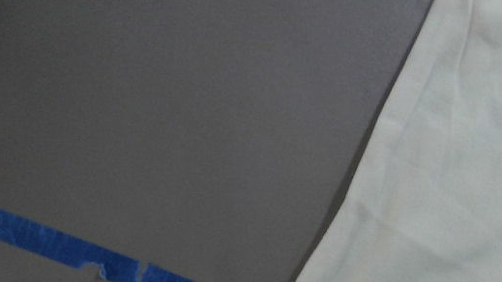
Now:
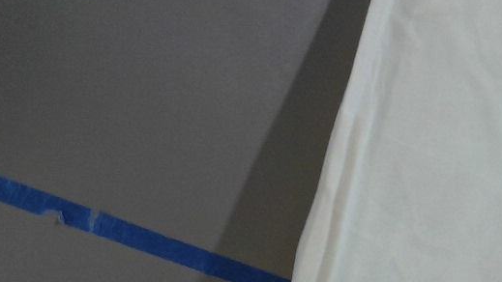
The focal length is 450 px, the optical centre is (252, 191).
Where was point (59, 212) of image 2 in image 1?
[101, 266]
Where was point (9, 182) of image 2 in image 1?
[43, 228]
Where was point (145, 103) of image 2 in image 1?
[205, 134]
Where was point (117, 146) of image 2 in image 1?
[171, 185]
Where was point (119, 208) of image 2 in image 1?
[172, 259]
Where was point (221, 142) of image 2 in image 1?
[294, 180]
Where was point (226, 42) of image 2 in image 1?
[300, 61]
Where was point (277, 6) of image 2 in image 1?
[359, 19]
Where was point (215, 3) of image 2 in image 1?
[287, 17]
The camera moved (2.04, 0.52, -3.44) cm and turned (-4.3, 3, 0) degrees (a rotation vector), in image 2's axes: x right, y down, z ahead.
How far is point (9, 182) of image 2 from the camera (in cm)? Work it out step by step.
In image 1: (43, 228)
Lens distortion: small
Corrected for the turn = (43, 228) rotated by (4.3, -3, 0) degrees = (14, 195)
Shift in y = 195 − 182 = 13 px
Pixels from centre = 195 − 191 = 4 px
Depth = (focal length × move down − pixels from centre × move ahead) / shift = (450 × 0.52 − 4 × (-3.44)) / 13 = (234 − (-13.76)) / 13 = 247.76 / 13 = 19.1 cm
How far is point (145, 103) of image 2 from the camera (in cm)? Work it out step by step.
In image 1: (205, 134)
Lens distortion: small
Corrected for the turn = (205, 134) rotated by (4.3, -3, 0) degrees = (180, 99)
Shift in x = 180 − 145 = 35 px
Pixels from centre = 180 − 252 = -72 px
Depth = (focal length × move right − pixels from centre × move ahead) / shift = (450 × 2.04 − (-72) × (-3.44)) / 35 = (918 − 247.68) / 35 = 670.32 / 35 = 19.2 cm
